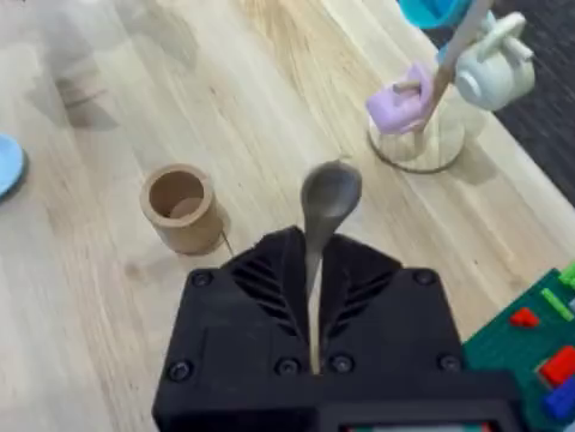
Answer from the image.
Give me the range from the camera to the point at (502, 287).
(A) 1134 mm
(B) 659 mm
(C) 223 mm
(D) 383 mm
D
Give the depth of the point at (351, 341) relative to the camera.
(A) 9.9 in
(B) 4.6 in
B
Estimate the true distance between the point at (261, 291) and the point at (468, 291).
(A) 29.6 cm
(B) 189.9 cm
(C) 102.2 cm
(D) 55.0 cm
A
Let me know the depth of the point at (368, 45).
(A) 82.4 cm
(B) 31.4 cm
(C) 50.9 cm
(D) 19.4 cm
C
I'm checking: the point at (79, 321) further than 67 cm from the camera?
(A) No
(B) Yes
A
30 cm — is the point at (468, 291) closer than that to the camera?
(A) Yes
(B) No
B
